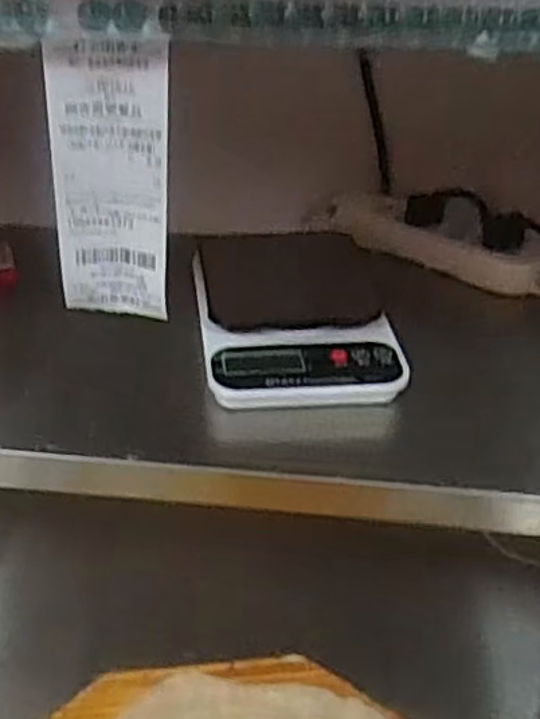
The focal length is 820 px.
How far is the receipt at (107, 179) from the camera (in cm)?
38.5
